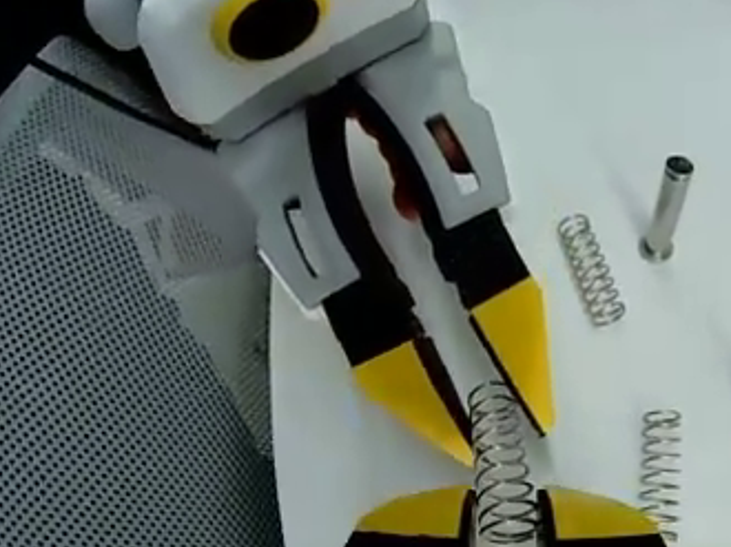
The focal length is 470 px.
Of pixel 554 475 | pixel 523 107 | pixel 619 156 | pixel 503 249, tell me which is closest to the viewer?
pixel 503 249

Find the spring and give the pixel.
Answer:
(503, 452)

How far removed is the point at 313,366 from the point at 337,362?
1.3cm

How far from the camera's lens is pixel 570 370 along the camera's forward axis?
0.175 metres

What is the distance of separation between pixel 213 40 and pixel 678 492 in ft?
0.676

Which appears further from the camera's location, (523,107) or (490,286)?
(523,107)

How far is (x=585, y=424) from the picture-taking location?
162 millimetres

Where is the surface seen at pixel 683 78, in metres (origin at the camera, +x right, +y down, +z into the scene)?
(0.204, -0.137, 0.242)

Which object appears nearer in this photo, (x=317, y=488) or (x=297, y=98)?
(x=297, y=98)

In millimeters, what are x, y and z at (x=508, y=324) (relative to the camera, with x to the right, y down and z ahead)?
(41, 15, 130)

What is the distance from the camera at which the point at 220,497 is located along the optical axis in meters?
0.204

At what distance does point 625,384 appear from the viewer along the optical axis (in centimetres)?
16.4

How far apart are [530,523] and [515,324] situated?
57 millimetres

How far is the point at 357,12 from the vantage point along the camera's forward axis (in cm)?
10.4

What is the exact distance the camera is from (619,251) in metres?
0.195

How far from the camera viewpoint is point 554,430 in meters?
0.165

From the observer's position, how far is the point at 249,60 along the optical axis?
0.100 meters

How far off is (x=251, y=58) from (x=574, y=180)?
185 mm
